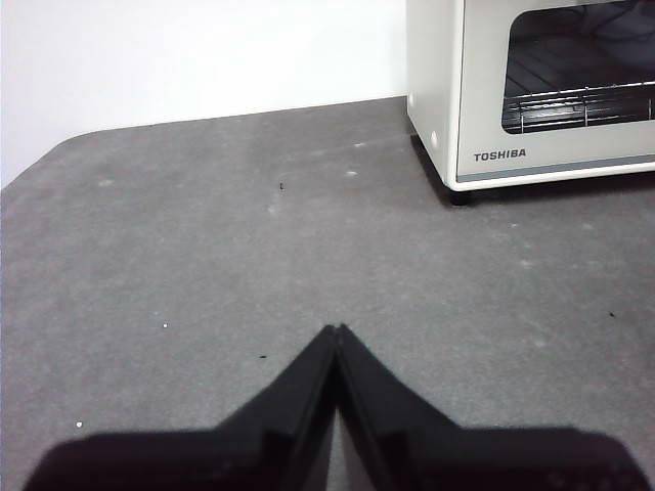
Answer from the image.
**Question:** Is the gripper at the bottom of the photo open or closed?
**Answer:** The gripper is closed, with its fingertips together.

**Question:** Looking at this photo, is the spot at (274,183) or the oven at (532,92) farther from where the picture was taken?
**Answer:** the spot at (274,183)

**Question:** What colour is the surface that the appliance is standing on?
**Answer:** The surface is grey.

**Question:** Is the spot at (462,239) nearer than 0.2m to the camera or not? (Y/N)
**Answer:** N

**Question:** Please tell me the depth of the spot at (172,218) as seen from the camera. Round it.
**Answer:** around 0.45m

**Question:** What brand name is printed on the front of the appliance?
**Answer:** The front of the appliance is marked TOSHIBA.

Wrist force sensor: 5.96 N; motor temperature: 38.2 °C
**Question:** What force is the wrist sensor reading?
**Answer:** The wrist force sensor reads 5.96 N.

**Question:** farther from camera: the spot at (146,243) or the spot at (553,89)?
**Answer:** the spot at (146,243)

